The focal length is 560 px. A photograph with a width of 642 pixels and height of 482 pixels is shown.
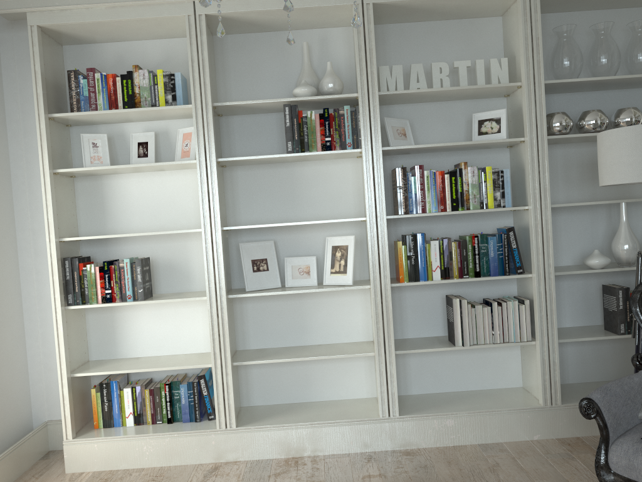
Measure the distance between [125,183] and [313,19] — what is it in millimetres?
1587

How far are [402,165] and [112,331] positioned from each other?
85.0 inches

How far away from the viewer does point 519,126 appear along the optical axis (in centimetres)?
344

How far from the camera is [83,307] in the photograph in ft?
10.9

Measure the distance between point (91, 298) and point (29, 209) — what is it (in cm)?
80

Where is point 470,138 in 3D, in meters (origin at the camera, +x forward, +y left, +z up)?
(3.63, -0.98, 0.67)

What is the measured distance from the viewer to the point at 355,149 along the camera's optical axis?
3.32m

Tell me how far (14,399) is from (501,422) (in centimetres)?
299

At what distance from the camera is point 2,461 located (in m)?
3.14

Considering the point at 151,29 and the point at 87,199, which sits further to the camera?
the point at 87,199

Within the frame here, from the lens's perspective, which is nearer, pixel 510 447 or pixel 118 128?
pixel 510 447

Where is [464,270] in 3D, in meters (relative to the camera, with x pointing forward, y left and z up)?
(3.37, -0.87, -0.18)

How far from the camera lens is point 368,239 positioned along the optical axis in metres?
3.27

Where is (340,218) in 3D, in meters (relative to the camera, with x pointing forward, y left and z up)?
(3.64, -0.13, 0.15)

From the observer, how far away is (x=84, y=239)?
10.8ft

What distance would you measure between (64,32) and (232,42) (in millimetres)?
1004

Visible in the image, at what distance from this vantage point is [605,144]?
9.05ft

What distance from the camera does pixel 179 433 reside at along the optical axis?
10.8ft

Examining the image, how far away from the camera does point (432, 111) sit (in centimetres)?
363

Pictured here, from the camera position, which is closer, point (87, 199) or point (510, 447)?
point (510, 447)

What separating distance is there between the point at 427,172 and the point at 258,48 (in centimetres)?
136
